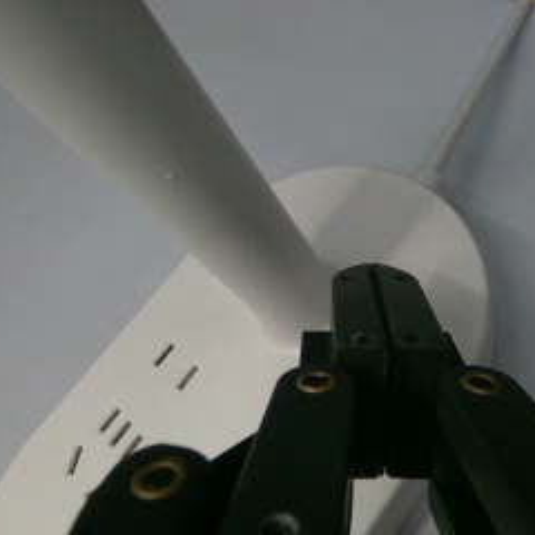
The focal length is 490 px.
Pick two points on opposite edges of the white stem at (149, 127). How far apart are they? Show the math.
True size ≈ 2.0 cm
Edge pixels: (107, 174), (194, 79)
Size in the image = sqrt((194 - 107)^2 + (174 - 79)^2) = 129 px
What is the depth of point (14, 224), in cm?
26.5
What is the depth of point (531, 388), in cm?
13.8
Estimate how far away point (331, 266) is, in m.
0.14
